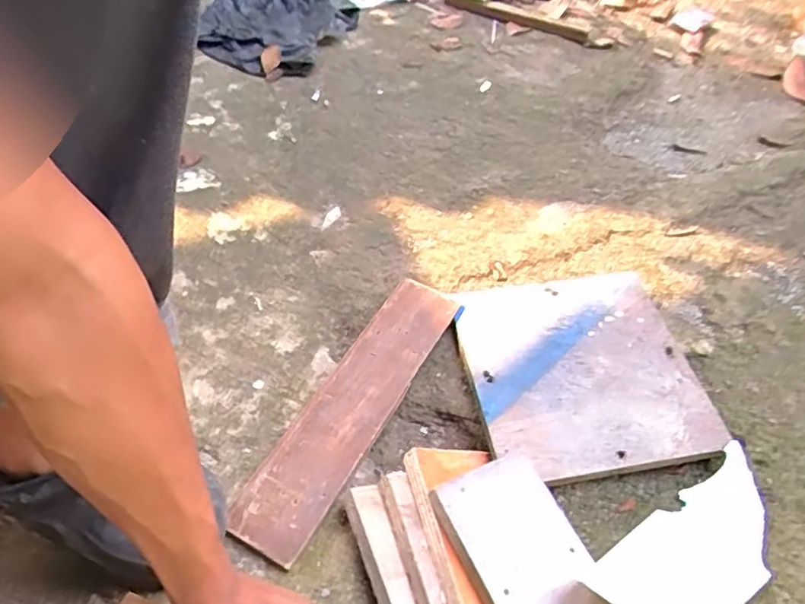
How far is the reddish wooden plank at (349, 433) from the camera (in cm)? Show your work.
Edge pixels: (426, 287), (253, 549)
Physical span ≈ 33.8 cm
Span in the image = √((426 − 253)² + (549 − 287)²) = 314 px
Focal length ≈ 580 px
Depth = focal length × physical span ÷ span in the image = 580 × 33.8 ÷ 314 = 62.4 cm
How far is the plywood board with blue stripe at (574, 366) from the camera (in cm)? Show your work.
Edge pixels: (453, 295), (729, 440)
Physical span ≈ 35.7 cm
Span in the image = √((729 − 453)² + (440 − 295)²) = 312 px
Depth = focal length × physical span ÷ span in the image = 580 × 35.7 ÷ 312 = 66.4 cm
